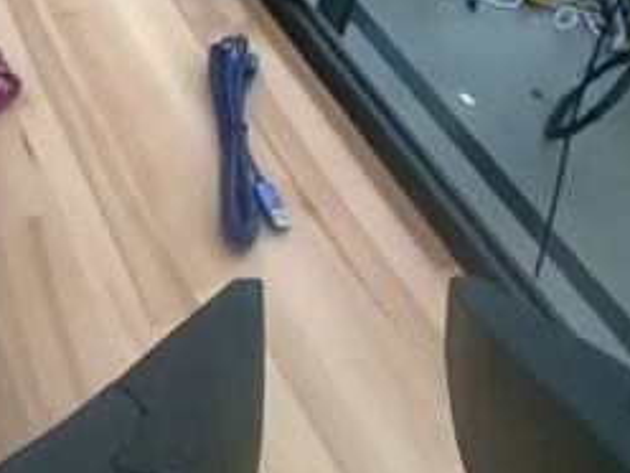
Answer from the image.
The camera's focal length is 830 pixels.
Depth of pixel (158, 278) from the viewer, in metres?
0.409 metres
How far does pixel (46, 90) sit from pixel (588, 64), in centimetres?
221.3 centimetres
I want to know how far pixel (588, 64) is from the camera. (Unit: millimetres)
2422 millimetres
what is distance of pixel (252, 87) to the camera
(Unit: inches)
20.8 inches
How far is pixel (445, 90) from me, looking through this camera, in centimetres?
214.2 centimetres
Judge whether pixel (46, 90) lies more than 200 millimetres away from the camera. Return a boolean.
True
